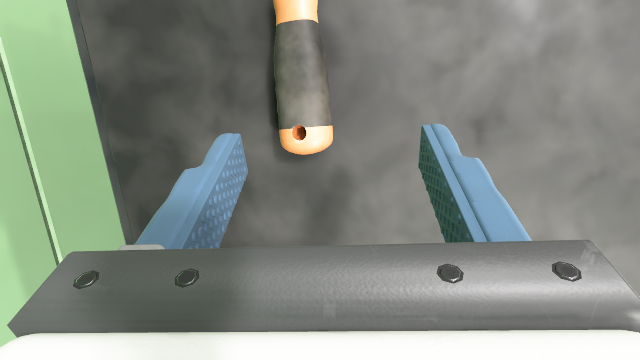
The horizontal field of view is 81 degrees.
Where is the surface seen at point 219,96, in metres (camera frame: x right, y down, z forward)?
(-0.067, -0.056, 0.251)

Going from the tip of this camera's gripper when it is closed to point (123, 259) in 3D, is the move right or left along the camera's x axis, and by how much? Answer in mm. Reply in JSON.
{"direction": "left", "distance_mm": 46}

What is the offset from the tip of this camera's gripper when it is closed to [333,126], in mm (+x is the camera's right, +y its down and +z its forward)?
(4, -22, 86)

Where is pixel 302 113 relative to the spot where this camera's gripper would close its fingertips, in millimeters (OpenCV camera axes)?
(-15, -25, 55)

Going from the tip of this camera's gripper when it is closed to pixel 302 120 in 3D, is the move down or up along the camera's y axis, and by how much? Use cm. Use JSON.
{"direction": "up", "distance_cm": 2.1}

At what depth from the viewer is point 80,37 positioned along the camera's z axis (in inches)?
10.01

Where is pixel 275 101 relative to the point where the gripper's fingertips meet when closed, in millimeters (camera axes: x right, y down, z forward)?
(-34, -39, 86)

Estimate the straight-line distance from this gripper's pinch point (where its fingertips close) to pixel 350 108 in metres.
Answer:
0.091

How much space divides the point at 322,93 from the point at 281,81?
0.025m

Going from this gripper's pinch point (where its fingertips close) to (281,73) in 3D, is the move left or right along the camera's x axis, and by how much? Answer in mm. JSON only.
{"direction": "left", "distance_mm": 27}

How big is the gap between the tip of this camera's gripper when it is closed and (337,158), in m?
0.091

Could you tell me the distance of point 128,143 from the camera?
0.261m

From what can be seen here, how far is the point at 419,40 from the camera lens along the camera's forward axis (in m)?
0.236

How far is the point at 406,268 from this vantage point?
0.071 meters

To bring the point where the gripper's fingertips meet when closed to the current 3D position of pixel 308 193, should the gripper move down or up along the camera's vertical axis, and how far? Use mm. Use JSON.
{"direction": "down", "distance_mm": 23}

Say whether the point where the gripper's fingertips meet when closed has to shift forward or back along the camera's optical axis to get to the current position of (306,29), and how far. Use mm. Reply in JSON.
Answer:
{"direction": "forward", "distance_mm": 51}

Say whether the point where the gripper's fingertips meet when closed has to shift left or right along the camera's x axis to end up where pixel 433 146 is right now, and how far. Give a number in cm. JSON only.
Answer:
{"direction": "right", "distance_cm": 3.7}

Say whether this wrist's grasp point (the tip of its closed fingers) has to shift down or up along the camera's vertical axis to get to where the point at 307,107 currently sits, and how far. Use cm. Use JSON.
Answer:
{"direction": "up", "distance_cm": 2.9}

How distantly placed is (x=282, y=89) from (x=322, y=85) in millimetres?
24

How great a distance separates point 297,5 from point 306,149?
0.270ft
